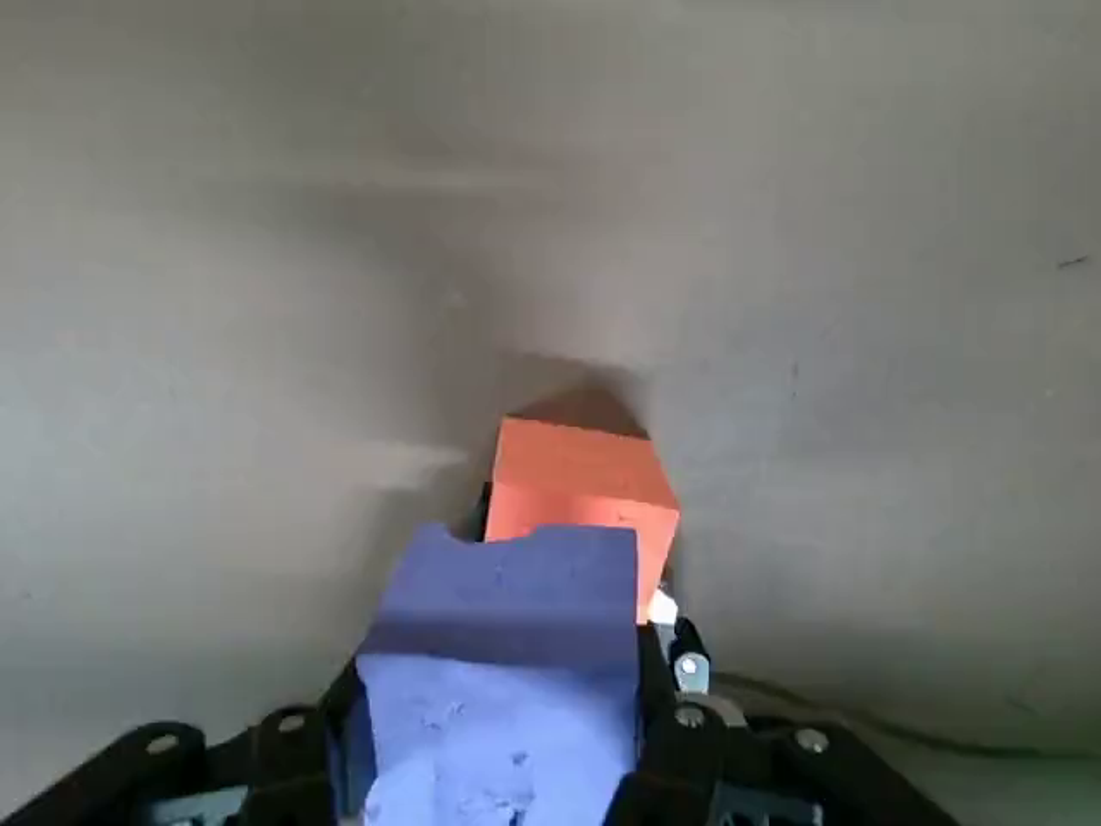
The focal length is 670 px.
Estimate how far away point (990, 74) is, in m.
0.221
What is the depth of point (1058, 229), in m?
0.237
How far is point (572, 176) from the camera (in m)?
0.232
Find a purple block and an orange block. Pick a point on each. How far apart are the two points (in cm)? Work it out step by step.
Purple block: pixel (499, 663), depth ≈ 12.5 cm
Orange block: pixel (577, 482), depth ≈ 20.2 cm
Offset in the image plane ≈ 3.1 cm
Depth offset = 20.2 - 12.5 = 7.7 cm
Distance = √(offset in the image plane² + depth offset²) = √(3.1² + 7.7²) = 8.3 cm
